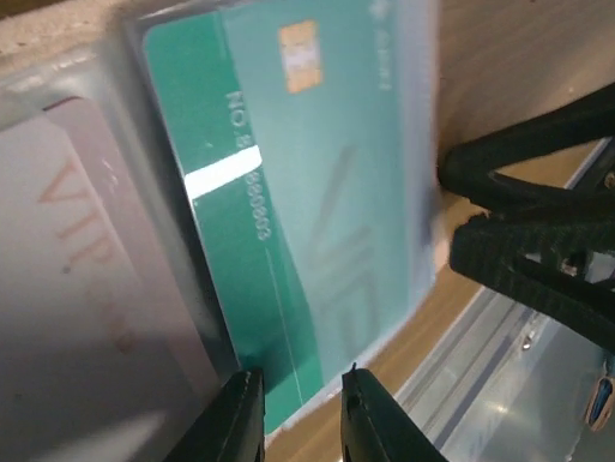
Estimate depth: the pale pinkish card near (26, 299). Give it in inches. -> 2.6 inches
How far away from the viewer does pixel (187, 307) sit (inches)? -> 3.4 inches
Can you see whether pixel (474, 378) or pixel (347, 47) is farther from the camera? -> pixel (474, 378)
Report the depth value at pixel (543, 106). Give it in inches. -> 8.5 inches
Say the depth of pixel (291, 373). Give it in inches. -> 4.5 inches
How far is pixel (474, 378) to the pale pinkish card near (26, 299) (inches)? -> 8.9 inches
How far is pixel (243, 238) from me, looking through this camera (inches)? -> 3.4 inches
How far away from the viewer does pixel (427, 151) sit (inches)? -> 5.5 inches
